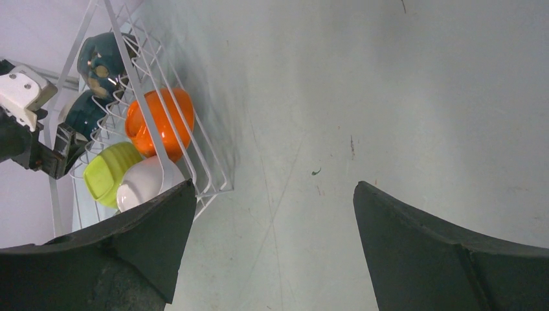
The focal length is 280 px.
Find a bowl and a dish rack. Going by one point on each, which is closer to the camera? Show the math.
Bowl: pixel (105, 170), depth ≈ 41.8 cm
Dish rack: pixel (151, 74), depth ≈ 52.0 cm
Depths: 41.8 < 52.0
Answer: bowl
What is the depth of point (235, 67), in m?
0.39
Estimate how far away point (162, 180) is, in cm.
32.8
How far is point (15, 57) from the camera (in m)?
0.73
